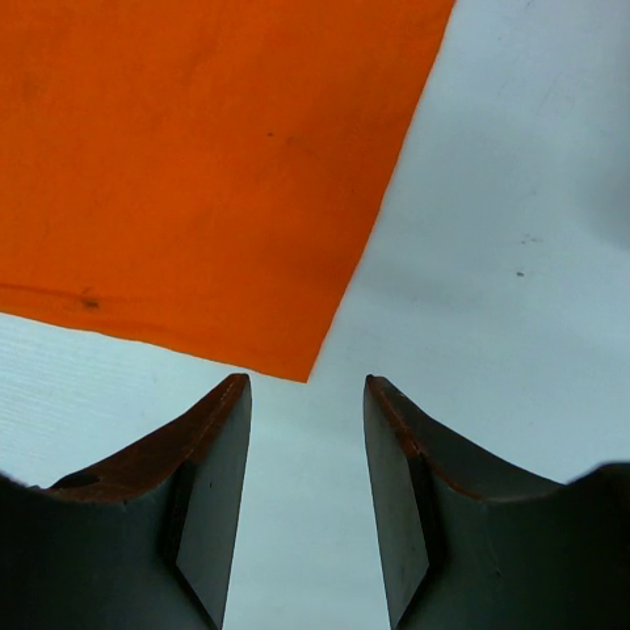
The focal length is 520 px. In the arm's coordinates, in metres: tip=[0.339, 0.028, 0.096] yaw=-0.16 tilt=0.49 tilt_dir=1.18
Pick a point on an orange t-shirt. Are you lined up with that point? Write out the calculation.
Orange t-shirt: at (154, 146)
Where the gripper would land: (283, 281)
Error right in the image ≈ -0.050 m
Error up in the image ≈ 0.061 m
Image right, in the arm's axes = (cos(yaw), sin(yaw)) = (cos(-0.16), sin(-0.16)) = (0.987, -0.159)
Image up, in the arm's axes = (-sin(yaw), cos(yaw)) = (0.159, 0.987)
Move = error right × image right + error up × image up = -0.050 × (0.987, -0.159) + 0.061 × (0.159, 0.987) = (-0.040, 0.068) m
Target = tip + move = (0.339, 0.028) + (-0.040, 0.068) = (0.299, 0.096) m
Distance to move = √((-0.040)² + 0.068²) = 0.079 m
Lined up (within 0.02 m)? 0.079 ≥ 0.02, so no
